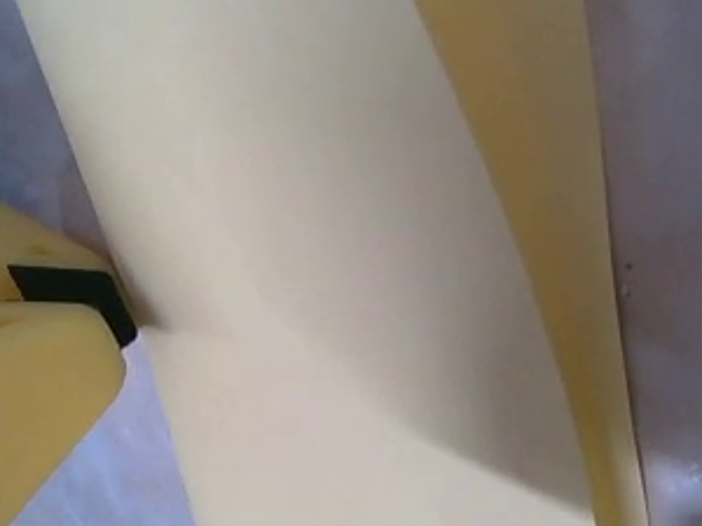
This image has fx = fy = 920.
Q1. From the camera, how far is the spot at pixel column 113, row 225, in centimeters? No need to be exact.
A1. Around 16 centimeters

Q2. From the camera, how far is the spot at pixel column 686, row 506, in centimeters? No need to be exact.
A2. Around 9 centimeters

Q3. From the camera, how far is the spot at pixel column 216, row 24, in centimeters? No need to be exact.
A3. Around 11 centimeters

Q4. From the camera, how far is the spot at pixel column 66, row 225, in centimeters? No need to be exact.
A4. Around 17 centimeters

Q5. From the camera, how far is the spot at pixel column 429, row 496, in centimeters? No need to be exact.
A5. Around 12 centimeters

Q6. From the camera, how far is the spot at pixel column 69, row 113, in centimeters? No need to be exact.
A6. Around 15 centimeters

